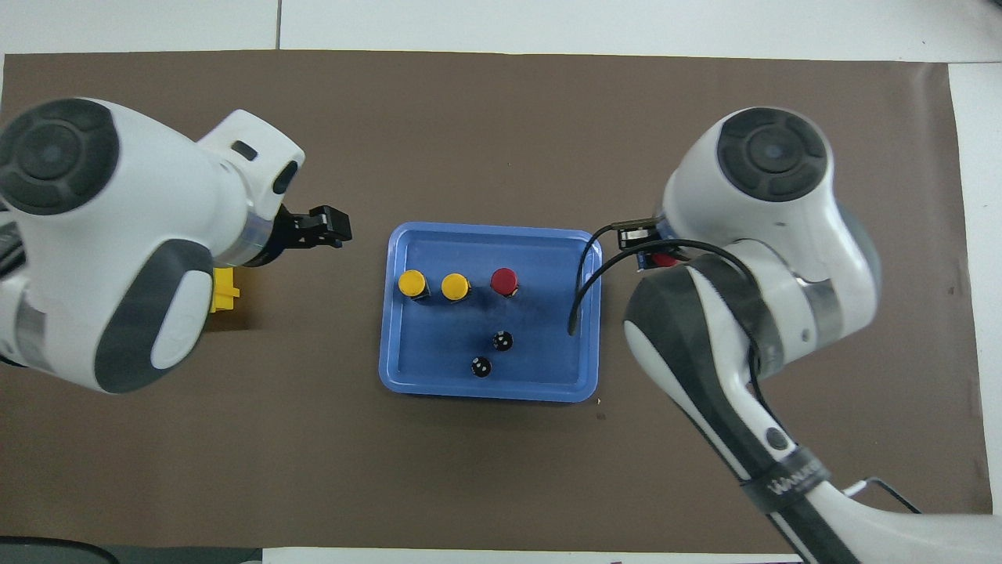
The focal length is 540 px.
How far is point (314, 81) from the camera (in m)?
0.89
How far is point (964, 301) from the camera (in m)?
0.85
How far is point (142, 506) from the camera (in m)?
0.81
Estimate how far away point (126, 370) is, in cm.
33.1
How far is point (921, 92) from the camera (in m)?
0.89
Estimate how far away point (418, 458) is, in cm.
82.6
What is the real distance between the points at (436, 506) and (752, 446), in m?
0.59
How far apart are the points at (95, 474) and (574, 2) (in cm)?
107.3
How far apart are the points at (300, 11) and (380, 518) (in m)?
0.84
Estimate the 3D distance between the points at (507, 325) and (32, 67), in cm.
92.1
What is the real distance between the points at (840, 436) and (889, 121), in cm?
52.0
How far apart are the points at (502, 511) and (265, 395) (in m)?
0.41
